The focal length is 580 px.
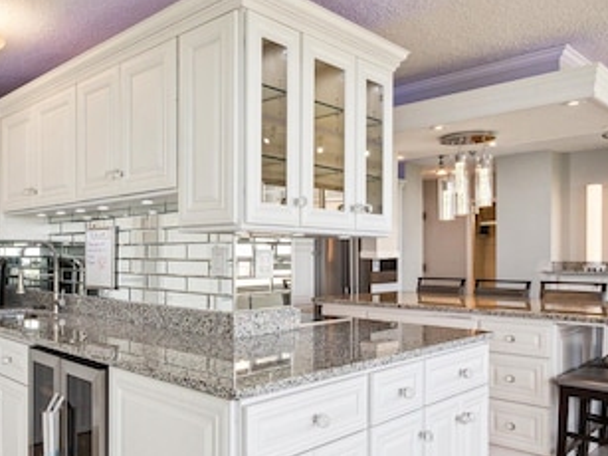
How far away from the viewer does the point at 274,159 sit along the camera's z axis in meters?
2.28

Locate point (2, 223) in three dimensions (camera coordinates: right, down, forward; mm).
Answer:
(-1929, -38, 3425)

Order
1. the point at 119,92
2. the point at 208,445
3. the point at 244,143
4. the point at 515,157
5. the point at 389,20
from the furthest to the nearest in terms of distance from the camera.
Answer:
the point at 515,157
the point at 389,20
the point at 119,92
the point at 244,143
the point at 208,445

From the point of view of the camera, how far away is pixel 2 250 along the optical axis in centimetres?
361

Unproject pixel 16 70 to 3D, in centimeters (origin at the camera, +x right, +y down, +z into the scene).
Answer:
(-184, -102, 347)

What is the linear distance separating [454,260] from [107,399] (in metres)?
7.31

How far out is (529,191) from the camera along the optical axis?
717cm

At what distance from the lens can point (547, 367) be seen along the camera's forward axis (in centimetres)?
351

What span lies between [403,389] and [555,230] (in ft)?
18.1

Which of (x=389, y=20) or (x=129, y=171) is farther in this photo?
(x=389, y=20)

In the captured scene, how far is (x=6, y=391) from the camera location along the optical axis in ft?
8.17

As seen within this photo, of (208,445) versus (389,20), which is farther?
(389,20)

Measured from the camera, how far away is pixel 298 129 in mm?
2378

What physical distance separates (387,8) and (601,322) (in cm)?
192

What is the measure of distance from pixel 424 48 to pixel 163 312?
2.17 meters

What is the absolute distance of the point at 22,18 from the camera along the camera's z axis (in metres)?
2.72

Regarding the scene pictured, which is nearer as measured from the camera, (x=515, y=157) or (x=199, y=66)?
(x=199, y=66)

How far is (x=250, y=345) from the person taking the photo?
2346 millimetres

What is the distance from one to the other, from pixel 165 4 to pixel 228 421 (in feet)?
6.67

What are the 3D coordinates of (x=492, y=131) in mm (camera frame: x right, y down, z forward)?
(1229, -645, 4362)

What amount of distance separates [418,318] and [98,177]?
2303 millimetres

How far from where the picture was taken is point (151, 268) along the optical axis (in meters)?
2.93

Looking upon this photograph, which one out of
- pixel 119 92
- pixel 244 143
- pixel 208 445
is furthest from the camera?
pixel 119 92
